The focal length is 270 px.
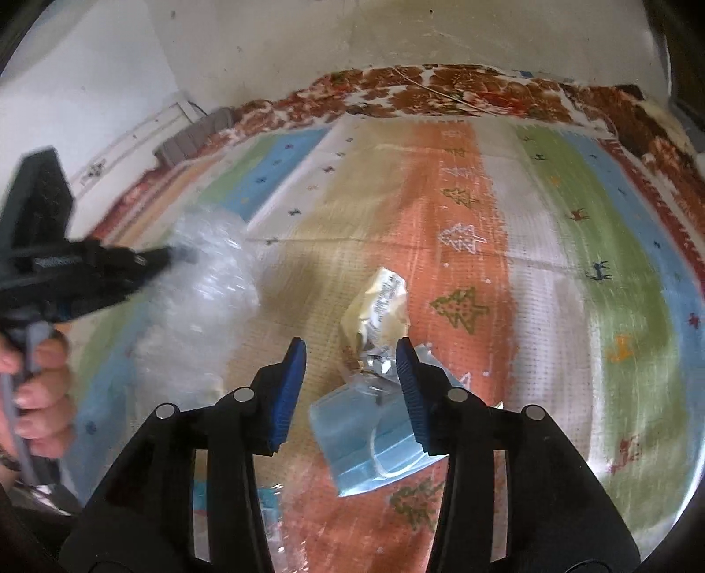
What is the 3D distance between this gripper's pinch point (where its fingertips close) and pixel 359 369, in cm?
5.0

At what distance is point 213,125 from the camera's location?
867 mm

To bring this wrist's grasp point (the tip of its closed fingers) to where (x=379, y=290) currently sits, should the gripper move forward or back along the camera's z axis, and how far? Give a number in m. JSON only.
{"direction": "forward", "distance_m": 0.038}

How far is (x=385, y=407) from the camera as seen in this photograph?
0.448 feet

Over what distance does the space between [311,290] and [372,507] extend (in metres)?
0.17

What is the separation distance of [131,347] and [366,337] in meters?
0.29

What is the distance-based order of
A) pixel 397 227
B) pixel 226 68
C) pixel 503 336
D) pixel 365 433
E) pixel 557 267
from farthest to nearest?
pixel 226 68
pixel 397 227
pixel 557 267
pixel 503 336
pixel 365 433

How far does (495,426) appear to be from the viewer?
0.07m

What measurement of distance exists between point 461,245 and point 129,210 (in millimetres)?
952

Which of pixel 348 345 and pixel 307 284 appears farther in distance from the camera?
pixel 307 284

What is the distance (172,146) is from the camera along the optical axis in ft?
2.77

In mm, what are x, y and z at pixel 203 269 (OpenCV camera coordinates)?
(-76, -5, 127)

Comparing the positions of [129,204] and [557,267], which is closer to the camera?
[557,267]

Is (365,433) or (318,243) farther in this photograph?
(318,243)

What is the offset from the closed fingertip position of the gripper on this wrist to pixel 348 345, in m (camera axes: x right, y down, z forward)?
(-0.002, 0.010, 0.058)

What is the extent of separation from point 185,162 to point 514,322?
106.6 cm

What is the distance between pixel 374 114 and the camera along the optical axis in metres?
0.57

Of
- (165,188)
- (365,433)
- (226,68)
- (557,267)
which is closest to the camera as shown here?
(365,433)

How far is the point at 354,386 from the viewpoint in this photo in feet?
0.53

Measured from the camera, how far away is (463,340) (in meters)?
0.17

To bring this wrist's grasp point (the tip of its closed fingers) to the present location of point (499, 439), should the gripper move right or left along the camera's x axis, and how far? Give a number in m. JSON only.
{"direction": "right", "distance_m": 0.045}

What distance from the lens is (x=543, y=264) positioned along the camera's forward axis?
7.40 inches

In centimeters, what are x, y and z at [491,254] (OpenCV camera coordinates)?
(12.0, -2.1, 20.7)

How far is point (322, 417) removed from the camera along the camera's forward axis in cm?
15.3

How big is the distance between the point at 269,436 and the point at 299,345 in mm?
49

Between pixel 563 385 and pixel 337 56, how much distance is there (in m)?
1.06

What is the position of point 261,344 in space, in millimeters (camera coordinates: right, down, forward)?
(-70, 52, 205)
